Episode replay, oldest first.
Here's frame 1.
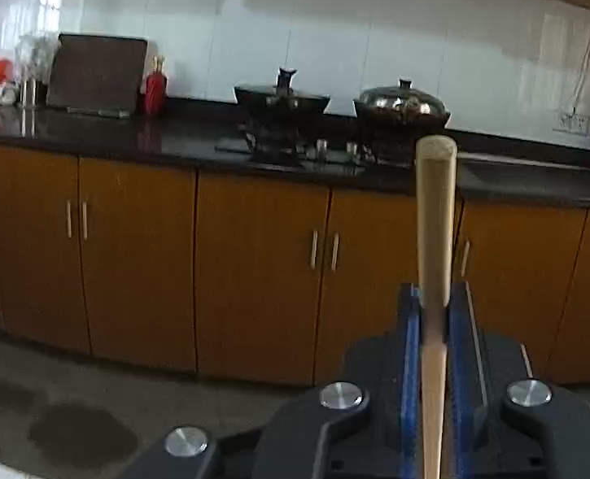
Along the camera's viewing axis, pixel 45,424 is 1.32 m out.
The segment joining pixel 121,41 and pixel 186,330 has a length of 1.11 m.
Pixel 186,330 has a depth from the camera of 1.55 m.
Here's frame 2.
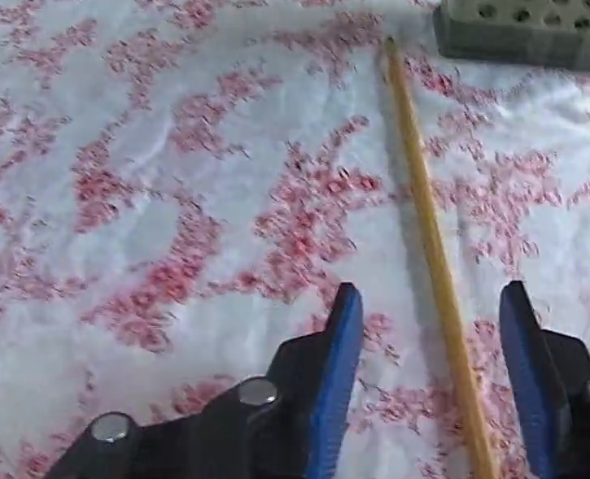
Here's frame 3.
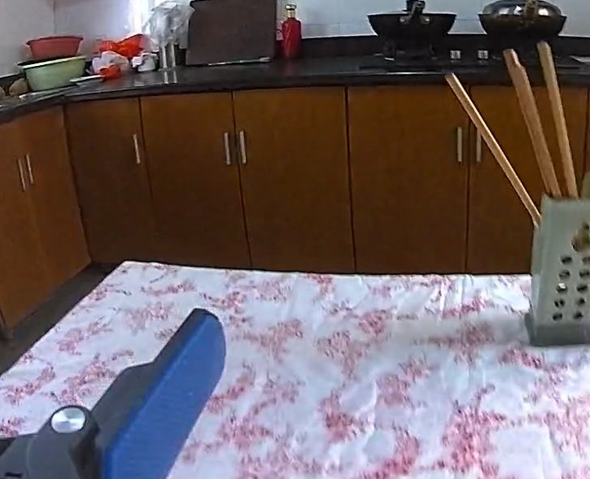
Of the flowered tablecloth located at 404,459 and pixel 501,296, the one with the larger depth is pixel 501,296.
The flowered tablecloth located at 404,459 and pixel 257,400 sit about 0.13 m from each other.
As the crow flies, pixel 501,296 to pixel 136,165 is 1.59 m.
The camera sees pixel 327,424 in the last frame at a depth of 0.36 m.
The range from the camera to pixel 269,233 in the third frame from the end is 1.43 m.
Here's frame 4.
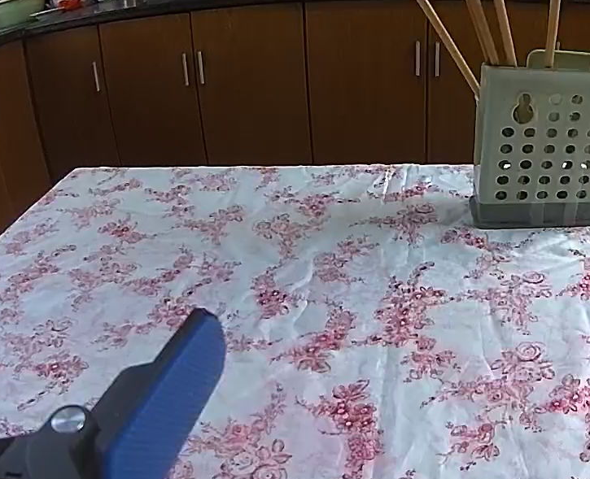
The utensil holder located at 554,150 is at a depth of 0.36 m.
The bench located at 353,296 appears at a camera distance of 0.35 m.
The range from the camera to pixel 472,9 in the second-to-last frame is 1.78 m.
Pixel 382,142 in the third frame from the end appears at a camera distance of 0.21 m.
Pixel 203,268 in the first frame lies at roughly 1.47 m from the camera.
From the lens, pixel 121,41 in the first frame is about 1.79 m away.
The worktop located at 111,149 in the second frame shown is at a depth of 0.22 m.
